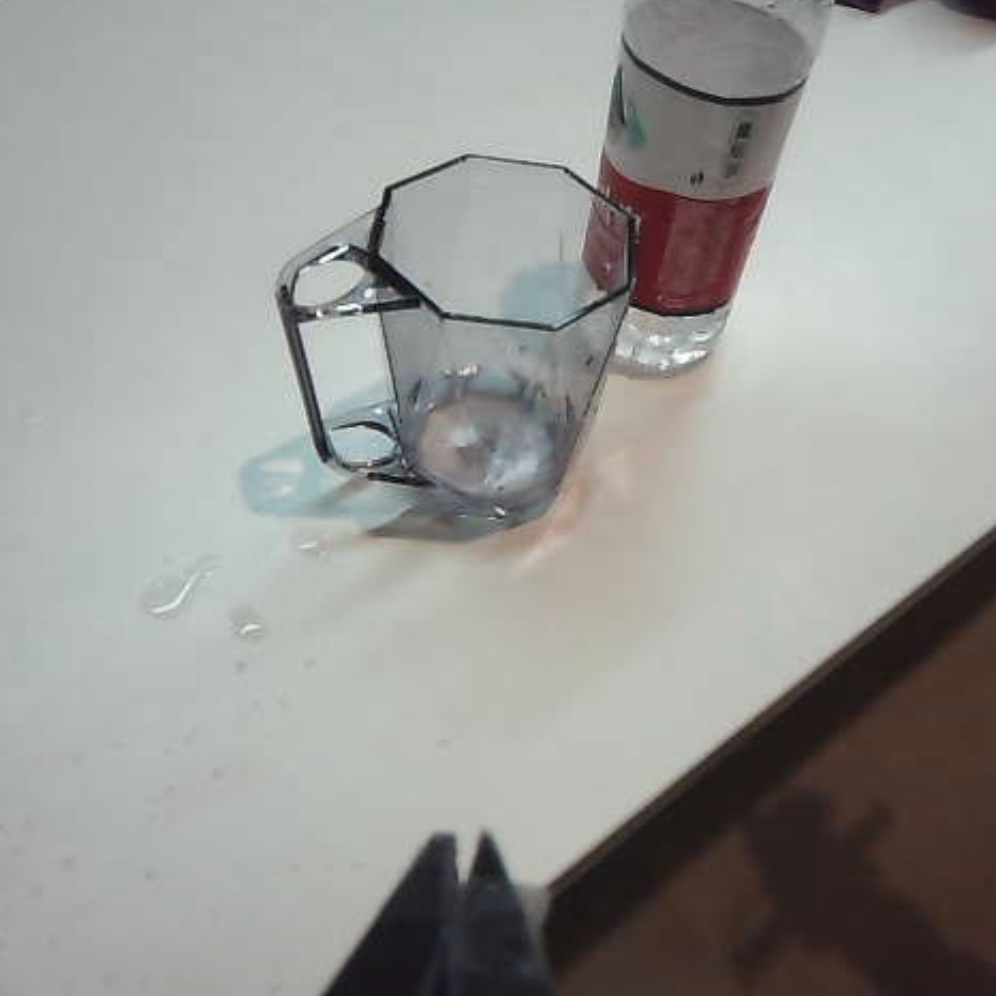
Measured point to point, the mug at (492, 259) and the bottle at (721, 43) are 0.098 metres apart.
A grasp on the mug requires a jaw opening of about 0.101 metres.
